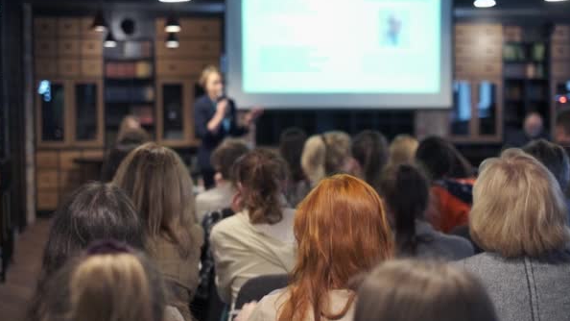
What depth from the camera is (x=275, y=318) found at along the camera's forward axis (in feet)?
5.94

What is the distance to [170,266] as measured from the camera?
284 centimetres

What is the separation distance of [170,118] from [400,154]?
20.6 feet

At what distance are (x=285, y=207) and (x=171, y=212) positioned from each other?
0.56 metres

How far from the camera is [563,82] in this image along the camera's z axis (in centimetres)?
1196

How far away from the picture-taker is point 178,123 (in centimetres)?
1118

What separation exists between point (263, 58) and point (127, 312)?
19.6ft

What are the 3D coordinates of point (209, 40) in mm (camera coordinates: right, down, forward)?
(-1063, -1686, 11102)

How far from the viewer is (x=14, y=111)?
8.96 metres

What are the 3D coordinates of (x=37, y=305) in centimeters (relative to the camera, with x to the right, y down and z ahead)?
(-51, 30, 162)

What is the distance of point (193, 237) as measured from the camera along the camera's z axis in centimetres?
289

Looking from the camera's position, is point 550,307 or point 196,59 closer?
point 550,307

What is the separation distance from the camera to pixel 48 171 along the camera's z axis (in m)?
10.8

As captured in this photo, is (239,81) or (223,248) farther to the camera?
(239,81)

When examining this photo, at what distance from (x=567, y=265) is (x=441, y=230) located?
194cm

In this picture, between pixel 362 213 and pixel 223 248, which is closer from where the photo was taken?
pixel 362 213

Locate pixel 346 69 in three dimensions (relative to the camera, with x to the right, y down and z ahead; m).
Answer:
(0.55, -0.80, 6.98)

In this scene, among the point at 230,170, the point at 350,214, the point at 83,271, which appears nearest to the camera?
the point at 83,271

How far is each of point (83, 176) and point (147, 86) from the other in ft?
5.07

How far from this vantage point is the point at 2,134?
7342 mm

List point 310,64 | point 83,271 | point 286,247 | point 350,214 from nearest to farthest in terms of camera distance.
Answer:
point 83,271, point 350,214, point 286,247, point 310,64

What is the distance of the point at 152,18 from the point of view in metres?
11.0

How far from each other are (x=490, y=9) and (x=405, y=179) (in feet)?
23.7
